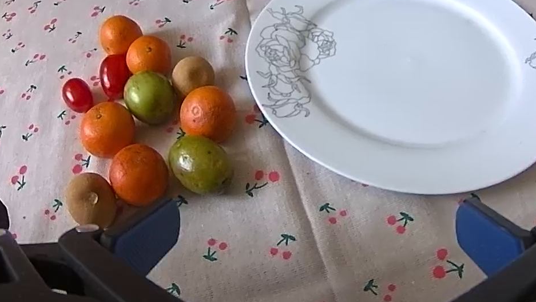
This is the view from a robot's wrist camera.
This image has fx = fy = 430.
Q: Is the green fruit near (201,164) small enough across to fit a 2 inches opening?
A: yes
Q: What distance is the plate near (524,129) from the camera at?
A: approx. 8.7 inches
